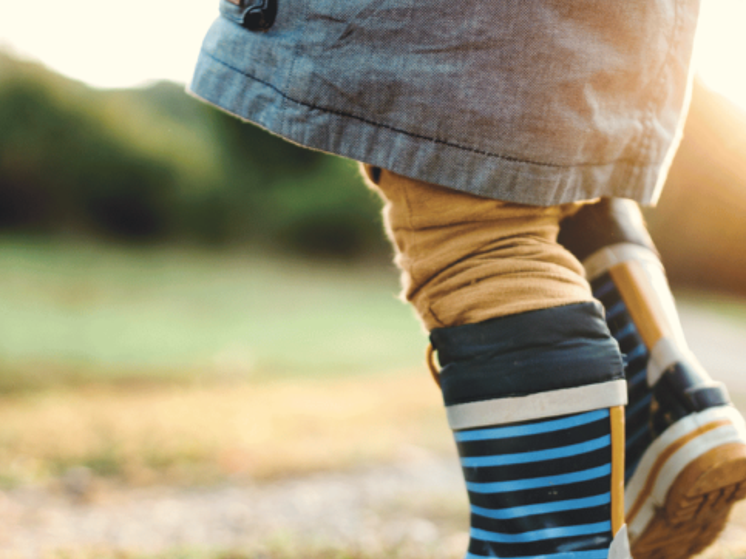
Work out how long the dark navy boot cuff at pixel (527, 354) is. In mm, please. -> 91 mm
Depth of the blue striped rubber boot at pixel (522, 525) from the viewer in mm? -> 592 mm
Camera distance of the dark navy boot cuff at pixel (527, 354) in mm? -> 575 mm
